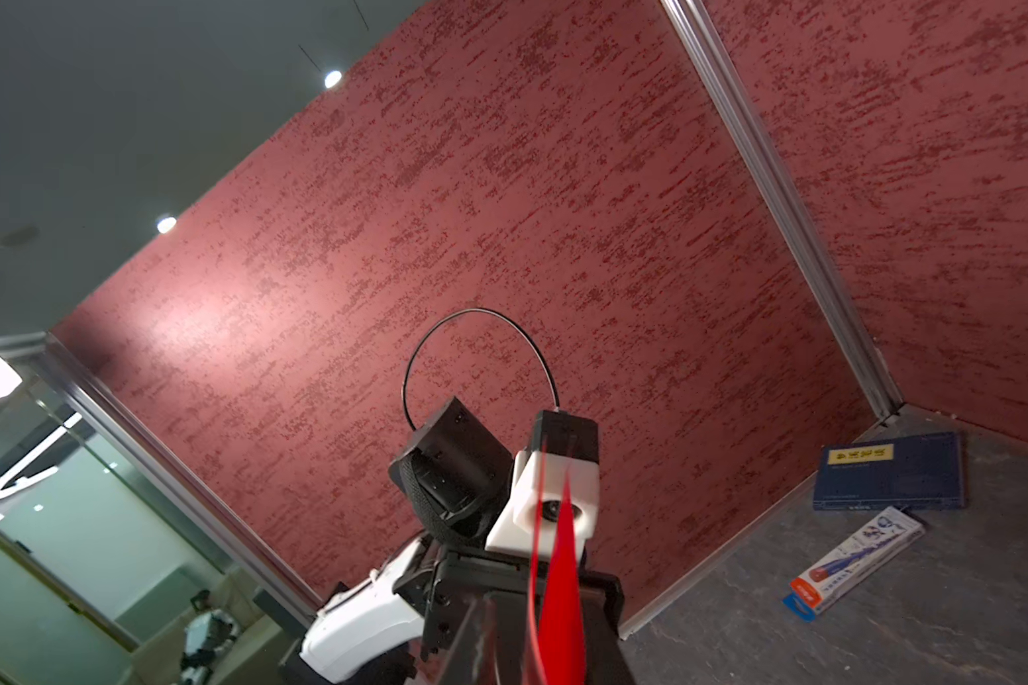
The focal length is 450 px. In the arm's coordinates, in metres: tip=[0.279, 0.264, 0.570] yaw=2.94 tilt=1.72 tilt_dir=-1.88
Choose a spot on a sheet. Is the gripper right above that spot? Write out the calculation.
Sheet: pixel (558, 603)
Where the gripper would land: below the picture
Offset right in the picture ≈ 0.012 m
Offset up in the picture ≈ -0.011 m (measured parallel to the ground, though from here the point appears above the landing spot)
Picture right, in the arm's axes = (cos(yaw), sin(yaw)) = (cos(2.94), sin(2.94)) = (-0.980, 0.200)
Picture up, in the arm's axes = (-sin(yaw), cos(yaw)) = (-0.200, -0.980)
Move = offset right · picture right + offset up · picture up = 0.012 · (-0.980, 0.200) + (-0.011) · (-0.200, -0.980) = (-0.010, 0.013) m
New position = tip + move = (0.279, 0.264) + (-0.010, 0.013) = (0.269, 0.277) m
Distance to move = √((-0.010)² + 0.013²) = 0.016 m
Lined up (within 0.02 m)? 0.016 < 0.02, so yes
